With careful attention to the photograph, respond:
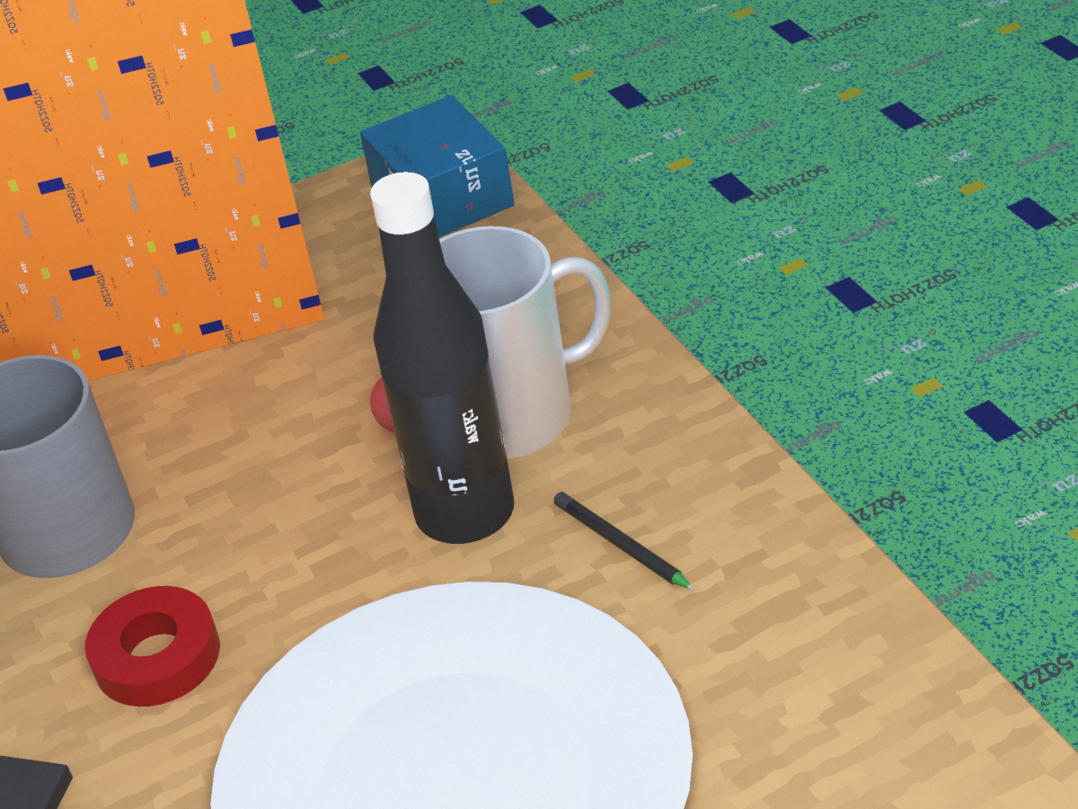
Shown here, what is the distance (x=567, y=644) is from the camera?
3.292 ft

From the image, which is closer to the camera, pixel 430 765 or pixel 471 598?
pixel 430 765

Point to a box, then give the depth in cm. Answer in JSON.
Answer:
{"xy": [444, 160], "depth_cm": 128.6}

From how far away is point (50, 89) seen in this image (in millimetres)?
1094

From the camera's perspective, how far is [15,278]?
117.0 cm

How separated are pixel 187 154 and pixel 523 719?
413 millimetres

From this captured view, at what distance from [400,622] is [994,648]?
40.34 inches

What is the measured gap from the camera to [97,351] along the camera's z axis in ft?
4.007

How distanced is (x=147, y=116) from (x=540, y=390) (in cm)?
28.7

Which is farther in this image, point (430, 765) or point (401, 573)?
point (401, 573)

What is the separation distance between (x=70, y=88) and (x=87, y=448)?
0.213 meters

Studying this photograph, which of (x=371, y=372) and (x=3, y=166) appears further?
(x=371, y=372)

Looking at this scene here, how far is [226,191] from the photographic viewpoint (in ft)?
3.836

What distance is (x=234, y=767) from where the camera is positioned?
3.158ft

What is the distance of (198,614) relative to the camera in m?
1.042

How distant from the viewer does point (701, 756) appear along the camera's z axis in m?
0.955

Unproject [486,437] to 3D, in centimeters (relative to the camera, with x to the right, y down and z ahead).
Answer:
(-2.9, 1.8, 104.4)

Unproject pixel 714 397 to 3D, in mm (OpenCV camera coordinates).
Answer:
(108, -4, 1153)
